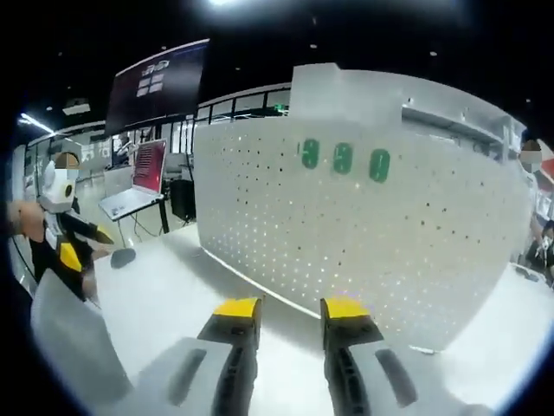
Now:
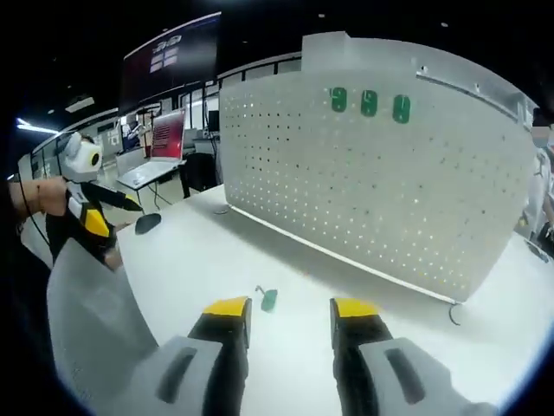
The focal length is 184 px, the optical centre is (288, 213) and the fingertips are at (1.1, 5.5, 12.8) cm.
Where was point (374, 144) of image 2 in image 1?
[347, 205]
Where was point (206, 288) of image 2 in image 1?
[178, 331]
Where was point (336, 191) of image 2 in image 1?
[304, 251]
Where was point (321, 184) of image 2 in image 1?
[289, 242]
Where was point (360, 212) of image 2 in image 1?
[329, 274]
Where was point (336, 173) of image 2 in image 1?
[305, 232]
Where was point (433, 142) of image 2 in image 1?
[410, 202]
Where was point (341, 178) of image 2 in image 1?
[312, 236]
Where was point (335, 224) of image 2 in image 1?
[303, 282]
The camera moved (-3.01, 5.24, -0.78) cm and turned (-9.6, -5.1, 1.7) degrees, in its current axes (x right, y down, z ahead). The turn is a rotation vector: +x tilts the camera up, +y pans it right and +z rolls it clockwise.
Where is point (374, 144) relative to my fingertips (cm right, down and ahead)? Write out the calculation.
Match in image 1: (347, 205)
Lens distortion: too large to triangulate
Estimated depth ≈ 25.2 cm
Right of the camera ≈ 13.5 cm
Down from the camera ≈ -10.8 cm
From the fingertips = (right, down, depth) - fingertips = (13.5, -10.8, 25.2) - (1.1, 5.5, 12.8) = (12.4, -16.3, 12.4) cm
Would the fingertips close on that exact spot? no
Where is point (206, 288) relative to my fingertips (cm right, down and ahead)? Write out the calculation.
Match in image 1: (178, 331)
Lens distortion: too large to triangulate
Estimated depth ≈ 30.0 cm
Right of the camera ≈ -15.4 cm
Down from the camera ≈ 14.1 cm
From the fingertips = (right, down, depth) - fingertips = (-15.4, 14.1, 30.0) - (1.1, 5.5, 12.8) = (-16.5, 8.6, 17.2) cm
Would the fingertips close on that exact spot? no
